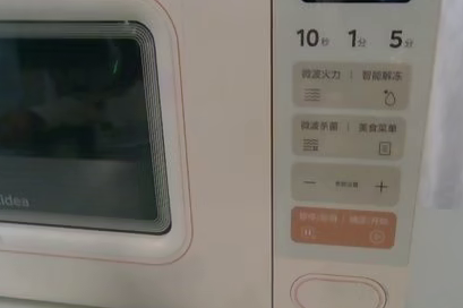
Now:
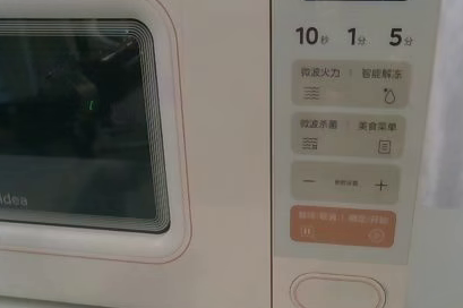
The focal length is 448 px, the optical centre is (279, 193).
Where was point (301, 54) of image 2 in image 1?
[302, 56]
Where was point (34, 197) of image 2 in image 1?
[35, 198]
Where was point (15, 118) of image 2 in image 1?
[16, 119]
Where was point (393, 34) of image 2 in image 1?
[393, 36]
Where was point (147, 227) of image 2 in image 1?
[148, 228]
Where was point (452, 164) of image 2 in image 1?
[452, 165]
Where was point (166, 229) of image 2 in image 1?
[168, 230]
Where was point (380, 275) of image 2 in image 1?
[381, 276]
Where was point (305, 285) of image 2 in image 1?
[305, 286]
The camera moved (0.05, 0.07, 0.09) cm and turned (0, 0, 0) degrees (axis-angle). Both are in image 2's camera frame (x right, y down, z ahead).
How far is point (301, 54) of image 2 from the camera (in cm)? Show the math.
Match in image 1: (302, 56)
Lens distortion: small
Without the rotation = (302, 56) rotated by (0, 0, 0) degrees = (302, 56)
Disparity in y = 56 - 54 = 2 px, too small to triangulate
Depth by eye ≈ 21.9 cm
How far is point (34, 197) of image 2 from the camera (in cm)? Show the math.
Match in image 1: (35, 198)
Lens distortion: small
Without the rotation = (35, 198) rotated by (0, 0, 0) degrees = (35, 198)
Disparity in x = 35 - 34 = 1 px, too small to triangulate
Depth by eye ≈ 28.4 cm
